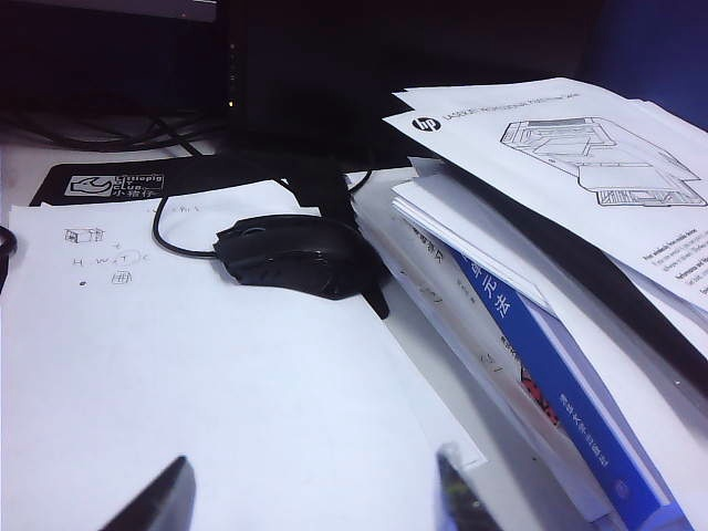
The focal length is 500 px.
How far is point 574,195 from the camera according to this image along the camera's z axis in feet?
0.89

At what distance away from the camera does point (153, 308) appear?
0.32 meters

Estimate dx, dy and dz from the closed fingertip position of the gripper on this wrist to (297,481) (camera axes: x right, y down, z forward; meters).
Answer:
(-0.021, 0.064, 0.140)

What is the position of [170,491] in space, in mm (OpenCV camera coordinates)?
(-33, 39, 87)

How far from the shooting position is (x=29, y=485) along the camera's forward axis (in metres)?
0.21

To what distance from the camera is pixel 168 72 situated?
52.0 cm

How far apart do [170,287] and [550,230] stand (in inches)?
9.52

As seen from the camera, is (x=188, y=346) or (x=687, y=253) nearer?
(x=687, y=253)

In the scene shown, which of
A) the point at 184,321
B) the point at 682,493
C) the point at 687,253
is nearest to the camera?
the point at 682,493

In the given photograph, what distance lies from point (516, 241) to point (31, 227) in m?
0.33

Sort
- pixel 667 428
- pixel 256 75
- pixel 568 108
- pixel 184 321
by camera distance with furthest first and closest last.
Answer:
pixel 256 75 → pixel 568 108 → pixel 184 321 → pixel 667 428

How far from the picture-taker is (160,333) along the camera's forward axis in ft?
0.98

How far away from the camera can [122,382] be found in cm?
26.7

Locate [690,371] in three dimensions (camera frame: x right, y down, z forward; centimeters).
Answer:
(15.0, 4.9, 22.9)

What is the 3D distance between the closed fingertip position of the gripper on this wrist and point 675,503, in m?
0.16

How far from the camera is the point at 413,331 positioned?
0.34m

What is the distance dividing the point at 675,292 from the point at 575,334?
4.8cm

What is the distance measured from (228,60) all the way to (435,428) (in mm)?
361

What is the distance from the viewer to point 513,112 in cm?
38.6

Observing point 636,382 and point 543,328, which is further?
point 543,328

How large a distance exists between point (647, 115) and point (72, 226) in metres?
0.46

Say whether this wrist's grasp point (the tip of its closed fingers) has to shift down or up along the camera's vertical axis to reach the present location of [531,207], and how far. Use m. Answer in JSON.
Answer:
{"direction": "up", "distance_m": 0.066}

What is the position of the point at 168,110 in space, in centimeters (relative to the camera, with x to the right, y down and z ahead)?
(-20.6, -16.5, 54.3)

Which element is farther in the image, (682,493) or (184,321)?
(184,321)

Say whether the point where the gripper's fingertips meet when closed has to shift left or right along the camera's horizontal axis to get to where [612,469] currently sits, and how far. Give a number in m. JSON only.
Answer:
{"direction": "right", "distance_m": 0.116}

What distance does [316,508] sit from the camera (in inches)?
8.88

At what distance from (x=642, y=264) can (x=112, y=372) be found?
10.49 inches
